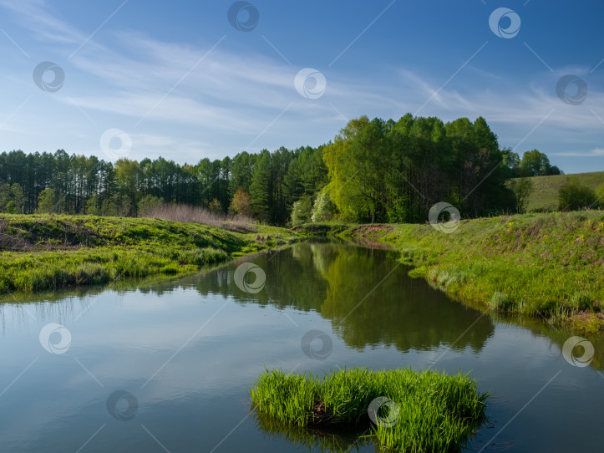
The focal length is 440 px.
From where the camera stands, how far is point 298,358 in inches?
362

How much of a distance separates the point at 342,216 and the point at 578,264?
4937 centimetres

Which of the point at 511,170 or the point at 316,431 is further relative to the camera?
the point at 511,170

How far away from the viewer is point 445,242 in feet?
89.0

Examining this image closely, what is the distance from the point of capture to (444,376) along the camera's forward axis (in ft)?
23.3

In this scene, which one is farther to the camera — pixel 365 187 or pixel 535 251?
pixel 365 187

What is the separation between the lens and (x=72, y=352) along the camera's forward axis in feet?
31.2

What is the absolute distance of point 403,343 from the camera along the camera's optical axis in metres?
10.4

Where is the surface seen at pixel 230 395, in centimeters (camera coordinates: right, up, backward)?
(-120, -283, -737)

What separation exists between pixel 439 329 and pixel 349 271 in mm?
12280

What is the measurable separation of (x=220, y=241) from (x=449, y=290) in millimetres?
21316

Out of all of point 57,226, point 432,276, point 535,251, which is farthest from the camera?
point 57,226

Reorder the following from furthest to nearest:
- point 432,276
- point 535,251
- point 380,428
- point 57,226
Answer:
1. point 57,226
2. point 432,276
3. point 535,251
4. point 380,428

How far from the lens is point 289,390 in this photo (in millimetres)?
6877

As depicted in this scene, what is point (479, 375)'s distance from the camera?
8.33m

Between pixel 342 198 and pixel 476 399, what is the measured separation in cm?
5178

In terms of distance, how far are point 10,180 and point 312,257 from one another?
6946cm

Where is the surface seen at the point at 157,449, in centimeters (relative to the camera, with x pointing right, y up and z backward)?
(-187, -288, -568)

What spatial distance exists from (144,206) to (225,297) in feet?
159

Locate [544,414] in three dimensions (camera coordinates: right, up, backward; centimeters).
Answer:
(369, -285, -675)

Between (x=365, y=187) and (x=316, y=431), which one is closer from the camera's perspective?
(x=316, y=431)

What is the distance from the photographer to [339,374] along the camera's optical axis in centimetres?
706

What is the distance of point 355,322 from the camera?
12.5 meters
